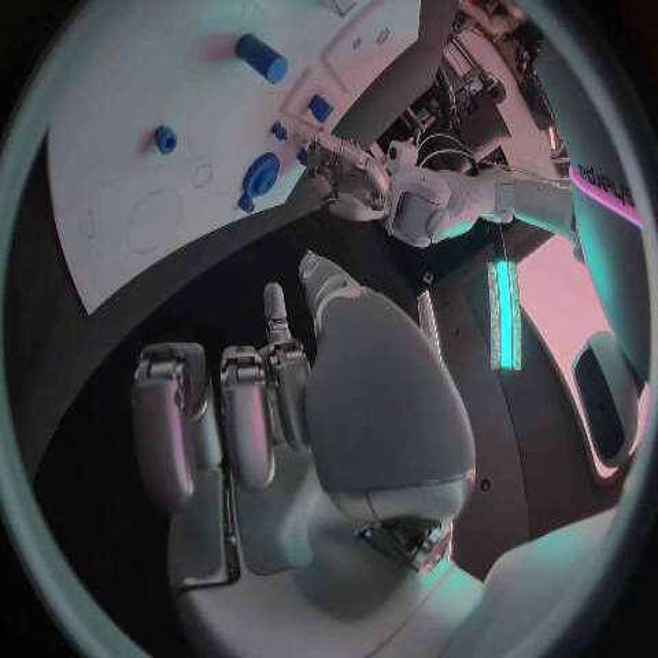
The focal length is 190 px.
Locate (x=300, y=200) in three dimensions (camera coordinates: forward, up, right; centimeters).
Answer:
(48.7, 30.1, -6.7)

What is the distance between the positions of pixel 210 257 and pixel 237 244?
8.2cm

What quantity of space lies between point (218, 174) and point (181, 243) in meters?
0.085

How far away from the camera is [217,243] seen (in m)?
0.284

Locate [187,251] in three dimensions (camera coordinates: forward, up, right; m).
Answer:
(0.220, 0.093, -0.202)

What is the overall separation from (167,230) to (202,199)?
0.049m

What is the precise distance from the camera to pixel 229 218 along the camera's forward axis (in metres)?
0.248

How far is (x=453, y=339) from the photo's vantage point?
1.868 meters

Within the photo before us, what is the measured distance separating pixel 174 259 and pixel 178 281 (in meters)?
0.056

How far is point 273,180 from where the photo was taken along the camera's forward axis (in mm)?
235

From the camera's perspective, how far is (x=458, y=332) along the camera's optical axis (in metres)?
1.845

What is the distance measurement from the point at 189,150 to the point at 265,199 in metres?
0.209

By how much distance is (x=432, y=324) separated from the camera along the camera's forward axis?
2196 mm

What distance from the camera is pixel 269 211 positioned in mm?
376

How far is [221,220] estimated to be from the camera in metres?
0.232

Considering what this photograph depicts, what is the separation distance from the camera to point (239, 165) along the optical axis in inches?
6.92

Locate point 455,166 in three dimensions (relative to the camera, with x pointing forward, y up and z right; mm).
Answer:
(992, 1006, 1013)

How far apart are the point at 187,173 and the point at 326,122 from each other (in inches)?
9.11
